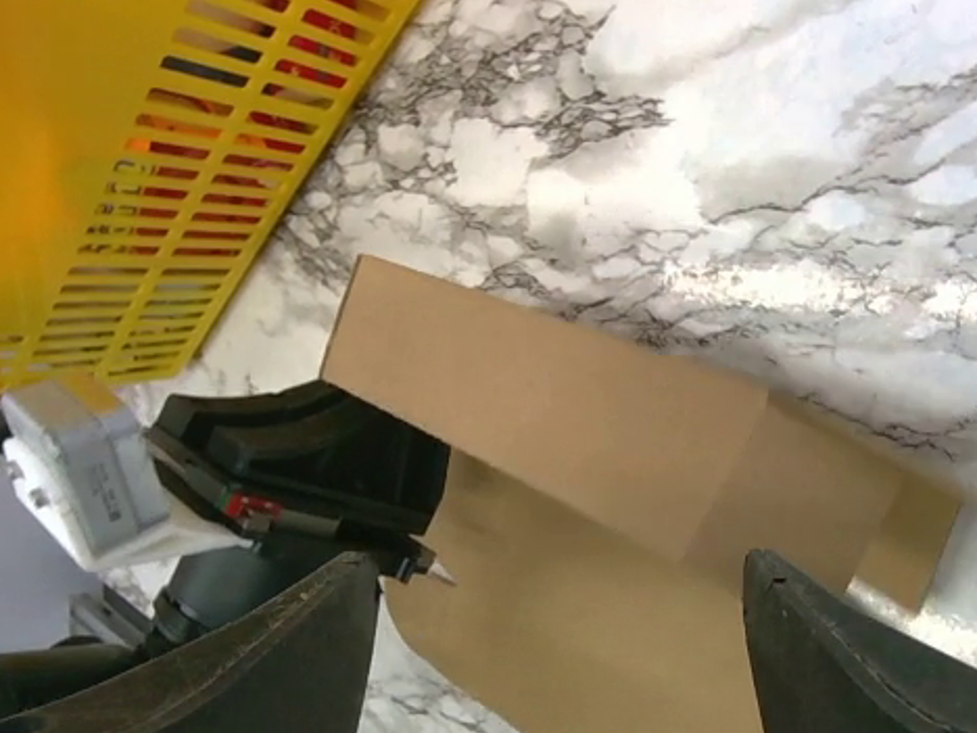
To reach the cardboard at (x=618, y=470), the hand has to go right.
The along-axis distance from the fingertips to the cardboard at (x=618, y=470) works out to 5.8 cm.
